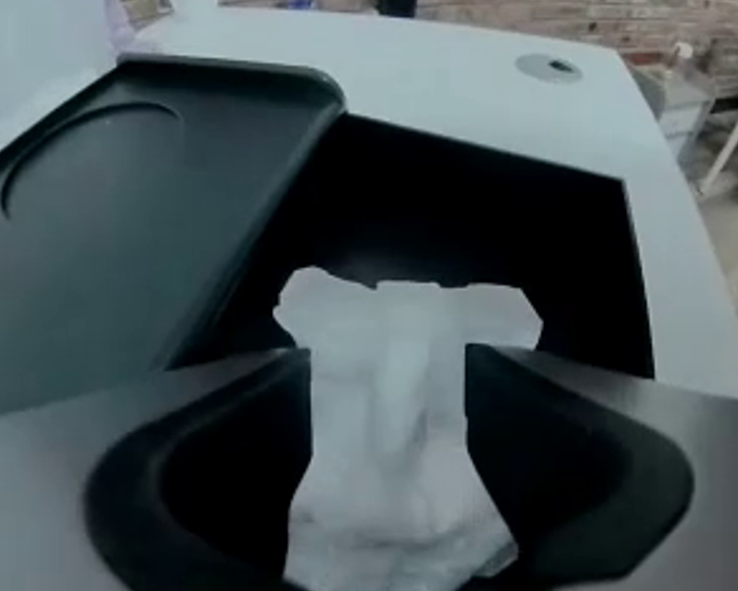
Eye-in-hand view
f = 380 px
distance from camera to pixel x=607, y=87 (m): 0.305
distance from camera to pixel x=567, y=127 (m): 0.268
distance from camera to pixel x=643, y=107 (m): 0.283
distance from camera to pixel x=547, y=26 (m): 1.129
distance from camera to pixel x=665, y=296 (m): 0.183
